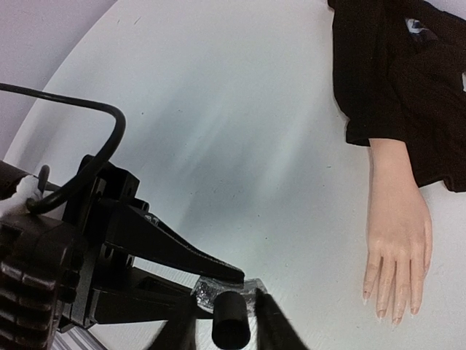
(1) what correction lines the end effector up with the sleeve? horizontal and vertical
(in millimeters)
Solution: 225 millimeters right, 78 millimeters up.
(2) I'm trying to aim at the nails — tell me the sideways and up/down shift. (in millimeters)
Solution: 171 millimeters right, 148 millimeters down.
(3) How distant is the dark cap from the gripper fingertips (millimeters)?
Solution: Around 22 millimeters.
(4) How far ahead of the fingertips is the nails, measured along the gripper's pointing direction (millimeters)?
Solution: Around 65 millimeters.
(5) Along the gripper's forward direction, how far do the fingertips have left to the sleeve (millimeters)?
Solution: Around 206 millimeters.
